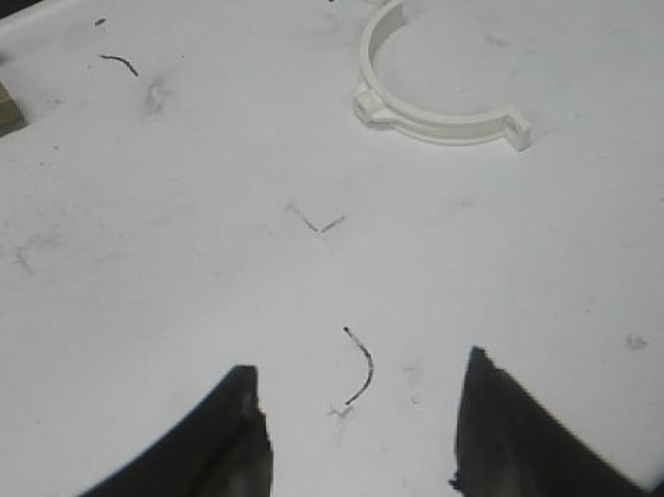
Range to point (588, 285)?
36.6 cm

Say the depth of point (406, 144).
42.6 cm

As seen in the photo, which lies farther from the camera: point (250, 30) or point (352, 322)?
point (250, 30)

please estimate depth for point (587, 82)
44.2 cm

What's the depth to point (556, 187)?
40.1 cm

